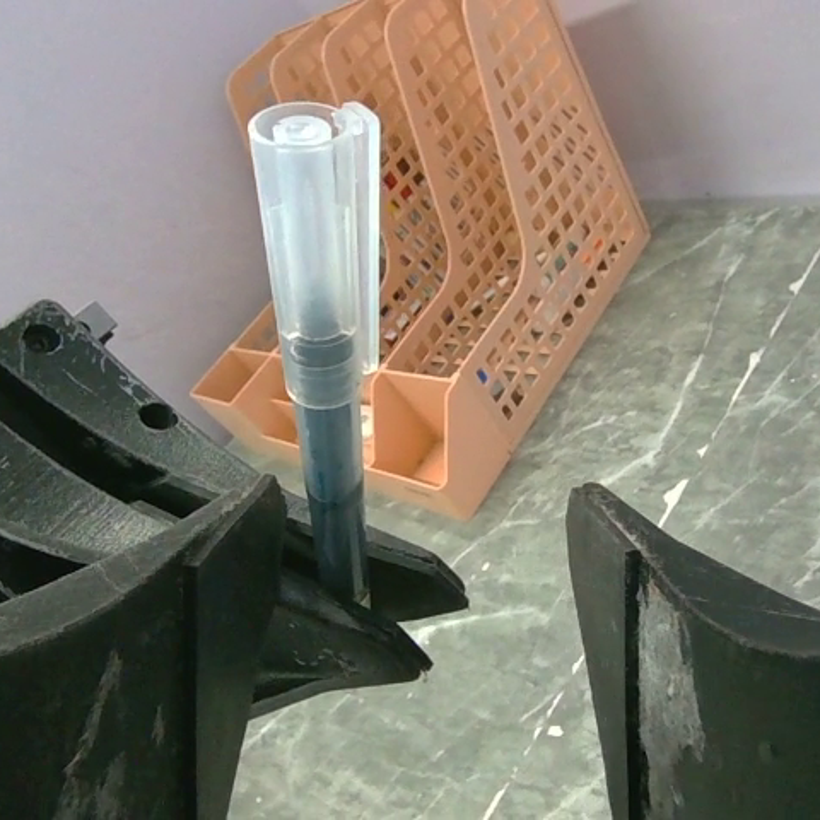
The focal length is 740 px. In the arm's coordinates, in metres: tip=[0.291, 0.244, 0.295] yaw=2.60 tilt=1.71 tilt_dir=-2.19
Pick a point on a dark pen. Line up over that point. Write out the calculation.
Dark pen: at (327, 445)
Where the gripper would land: below the picture
Error right in the picture ≈ 0.004 m
Error up in the picture ≈ -0.018 m, after correcting for the viewing angle (in raw pixels, the point is above the landing spot)
Picture right, in the arm's axes = (cos(yaw), sin(yaw)) = (cos(2.60), sin(2.60)) = (-0.857, 0.516)
Picture up, in the arm's axes = (-sin(yaw), cos(yaw)) = (-0.516, -0.857)
Move = error right · picture right + error up · picture up = 0.004 · (-0.857, 0.516) + (-0.018) · (-0.516, -0.857) = (0.006, 0.017) m
Goal = tip + move = (0.291, 0.244) + (0.006, 0.017) = (0.297, 0.261) m
Distance to move = √(0.006² + 0.017²) = 0.018 m
Already lined up (within 0.02 m)? 0.018 < 0.02, so yes
